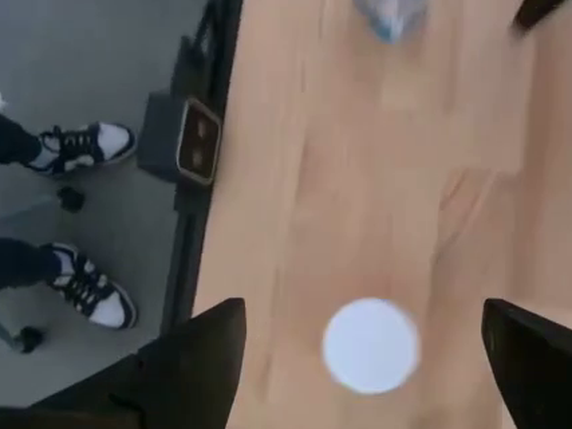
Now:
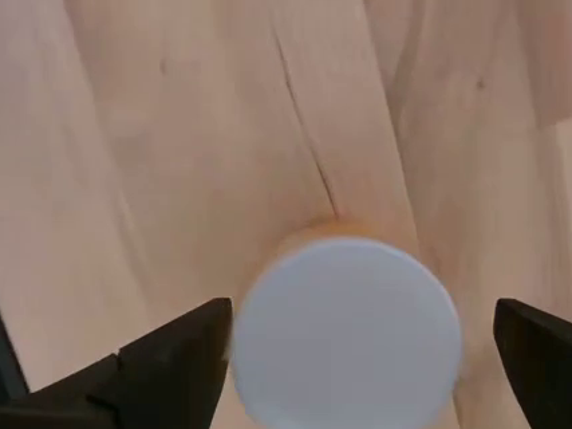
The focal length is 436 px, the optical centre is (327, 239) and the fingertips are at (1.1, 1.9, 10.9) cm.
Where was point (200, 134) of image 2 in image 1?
[336, 234]
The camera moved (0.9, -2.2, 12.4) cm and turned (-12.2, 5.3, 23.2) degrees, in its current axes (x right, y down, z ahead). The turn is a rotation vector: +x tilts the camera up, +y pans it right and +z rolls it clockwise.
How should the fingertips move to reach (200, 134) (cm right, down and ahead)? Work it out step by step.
Same point in image 1: (336, 234)
Lens distortion: small
Corrected for the turn = (336, 234) rotated by (12.2, -5.3, -23.2) degrees = (275, 147)
Shift in x = 275 − 200 = 75 px
Pixels from centre = 275 − 327 = -52 px
Depth = (focal length × move right − pixels from centre × move ahead) ÷ shift = (436 × 0.9 − (-52) × 12.4) ÷ 75 = (392.4 − (-644.8)) ÷ 75 = 1037.2 ÷ 75 = 13.8 cm
Right of the camera = (x − centre x) × depth ÷ focal length = (200 − 327) × 13.8 ÷ 436 = -4.0 cm
Down from the camera = (y − centre y) × depth ÷ focal length = (134 − 239) × 13.8 ÷ 436 = -3.3 cm
Offset = (right, down, depth) − fingertips = (-4.0, -3.3, 13.8) − (1.1, 1.9, 10.9) = (-5.1, -5.2, 2.9) cm
Is that point where the fingertips would close? no
